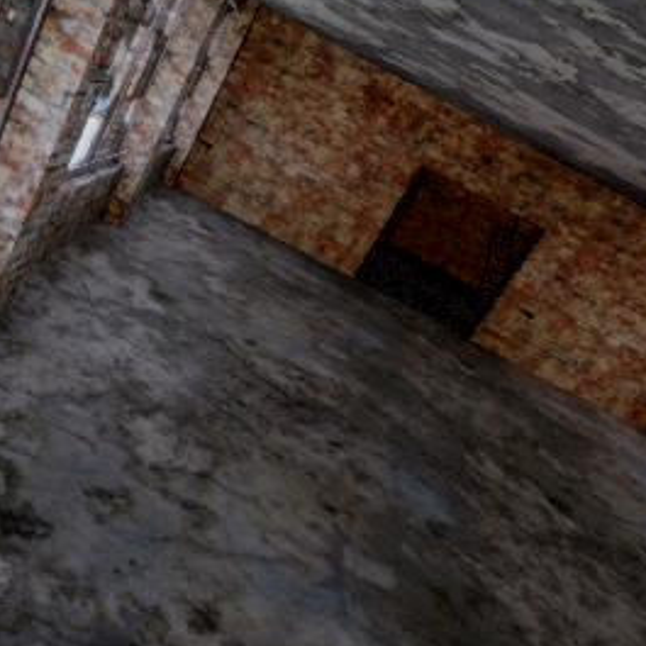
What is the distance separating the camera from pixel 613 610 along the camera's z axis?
655cm

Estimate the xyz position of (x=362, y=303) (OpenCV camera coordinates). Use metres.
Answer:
(0.51, -0.26, 12.88)

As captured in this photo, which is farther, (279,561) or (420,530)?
(420,530)

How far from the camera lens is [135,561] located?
361cm

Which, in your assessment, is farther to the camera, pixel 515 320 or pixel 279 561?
pixel 515 320

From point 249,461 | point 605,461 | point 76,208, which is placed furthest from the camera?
point 605,461

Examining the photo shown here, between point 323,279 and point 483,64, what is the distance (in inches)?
214

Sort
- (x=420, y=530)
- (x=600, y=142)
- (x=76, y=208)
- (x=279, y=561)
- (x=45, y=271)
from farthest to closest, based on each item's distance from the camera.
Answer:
(x=600, y=142), (x=76, y=208), (x=45, y=271), (x=420, y=530), (x=279, y=561)

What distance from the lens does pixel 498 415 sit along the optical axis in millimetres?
10673

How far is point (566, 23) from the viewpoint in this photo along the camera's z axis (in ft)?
16.7

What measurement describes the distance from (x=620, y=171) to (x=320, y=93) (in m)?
4.97

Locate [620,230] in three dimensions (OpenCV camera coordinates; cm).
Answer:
(474, -145, 1471)

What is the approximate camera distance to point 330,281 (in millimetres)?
13204

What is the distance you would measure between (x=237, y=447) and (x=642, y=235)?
11.1 metres

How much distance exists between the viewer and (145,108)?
348 inches

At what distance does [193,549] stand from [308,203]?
10820 millimetres

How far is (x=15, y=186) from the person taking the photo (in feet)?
15.1

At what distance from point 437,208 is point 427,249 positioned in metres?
1.17

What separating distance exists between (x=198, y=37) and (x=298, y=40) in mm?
5223

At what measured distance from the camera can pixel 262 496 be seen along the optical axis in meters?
4.99

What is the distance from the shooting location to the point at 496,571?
19.6ft

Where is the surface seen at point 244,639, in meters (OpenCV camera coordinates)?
(-0.37, 1.49, 3.56)
